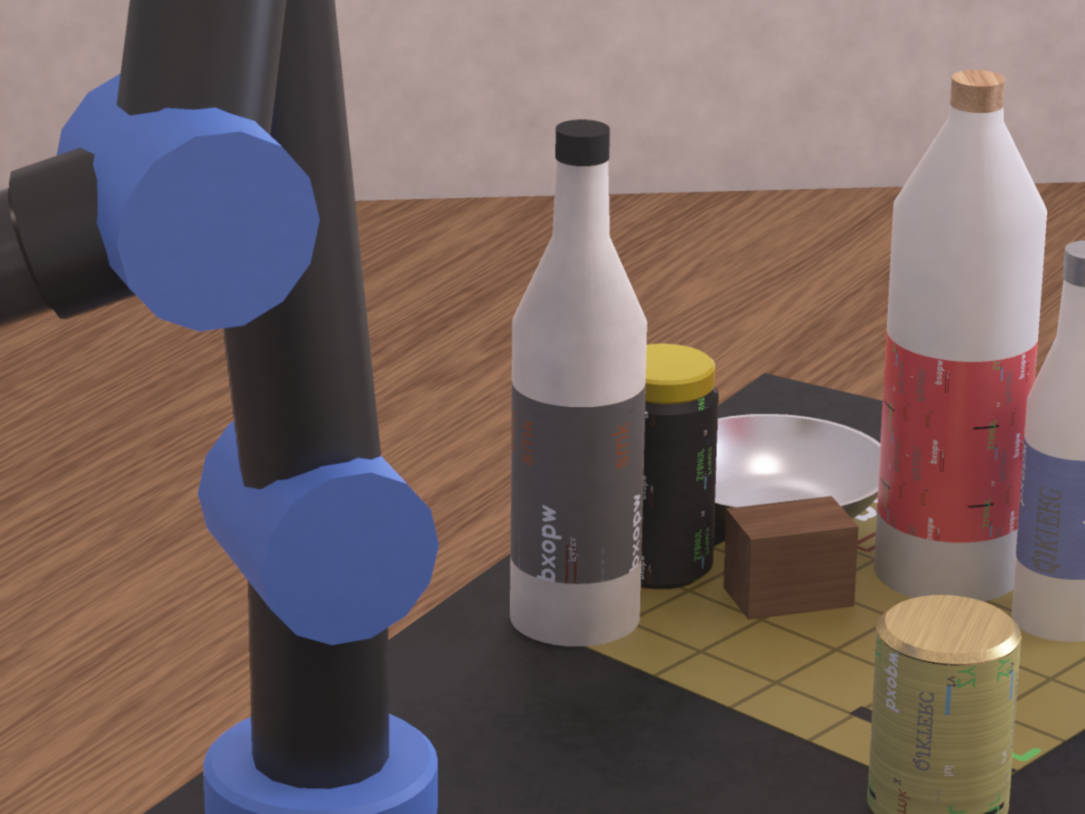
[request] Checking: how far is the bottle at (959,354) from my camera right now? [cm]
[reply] approx. 201 cm
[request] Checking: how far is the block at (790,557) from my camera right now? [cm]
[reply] approx. 204 cm
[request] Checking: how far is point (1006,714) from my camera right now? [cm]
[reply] approx. 180 cm
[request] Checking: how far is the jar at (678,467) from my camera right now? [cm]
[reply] approx. 205 cm
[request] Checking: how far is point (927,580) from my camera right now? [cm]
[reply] approx. 207 cm
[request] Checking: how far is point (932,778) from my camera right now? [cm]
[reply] approx. 180 cm
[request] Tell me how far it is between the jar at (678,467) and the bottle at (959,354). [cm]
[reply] approx. 18 cm
